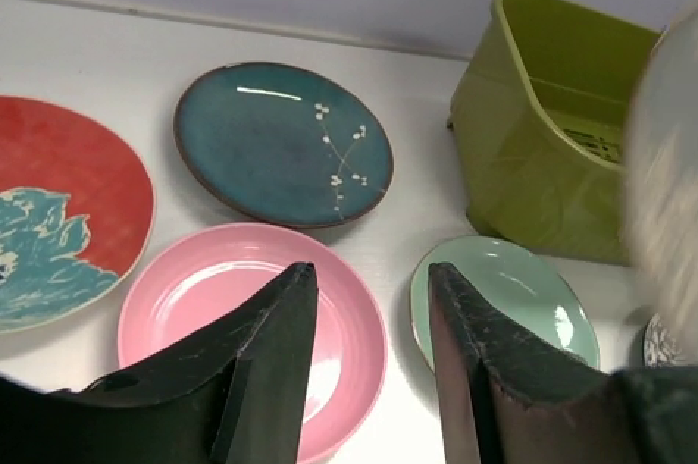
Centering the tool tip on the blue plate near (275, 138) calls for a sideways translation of 11 cm left.
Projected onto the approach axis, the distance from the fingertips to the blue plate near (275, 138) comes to 33 cm.
